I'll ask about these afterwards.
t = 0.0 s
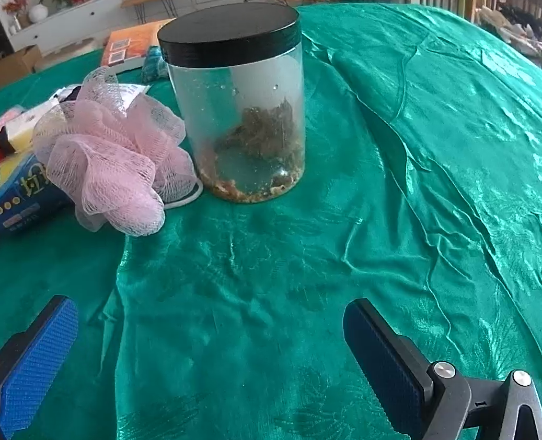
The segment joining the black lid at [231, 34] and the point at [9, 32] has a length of 333.3 centimeters.
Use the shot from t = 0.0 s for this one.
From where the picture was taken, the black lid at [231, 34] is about 13.9 centimeters away.
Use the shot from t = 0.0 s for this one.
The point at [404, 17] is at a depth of 49.3 centimeters.
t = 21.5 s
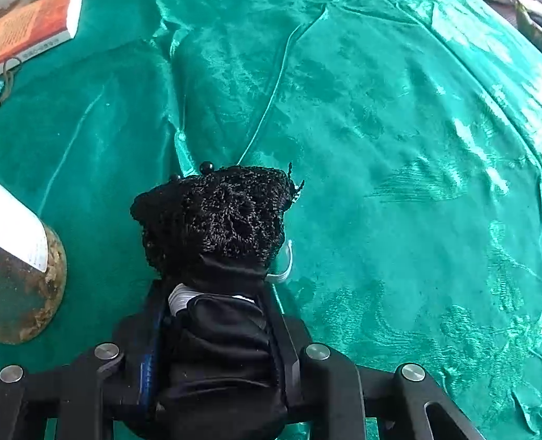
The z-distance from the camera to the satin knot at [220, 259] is 10.7 centimeters.
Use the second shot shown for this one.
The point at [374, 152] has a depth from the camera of 18.4 centimeters.
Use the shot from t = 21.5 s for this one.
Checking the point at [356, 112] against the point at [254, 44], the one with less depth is the point at [356, 112].
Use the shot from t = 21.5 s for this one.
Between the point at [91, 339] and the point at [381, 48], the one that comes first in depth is the point at [91, 339].
